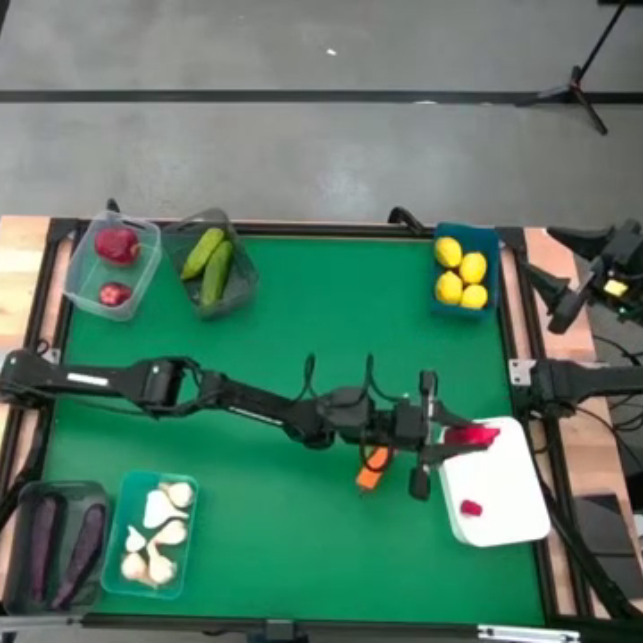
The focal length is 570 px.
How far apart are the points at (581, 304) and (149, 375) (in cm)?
58.7
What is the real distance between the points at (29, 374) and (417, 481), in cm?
61.9
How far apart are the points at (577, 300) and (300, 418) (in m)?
0.409
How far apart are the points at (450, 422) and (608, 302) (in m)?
0.255
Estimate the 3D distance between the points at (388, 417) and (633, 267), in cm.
36.4
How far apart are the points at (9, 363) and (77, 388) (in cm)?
14.0
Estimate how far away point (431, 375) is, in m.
0.823
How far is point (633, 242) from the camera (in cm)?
65.5
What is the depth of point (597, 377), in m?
0.906
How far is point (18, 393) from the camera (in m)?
0.911
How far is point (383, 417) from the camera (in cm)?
83.4
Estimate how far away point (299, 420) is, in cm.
86.1
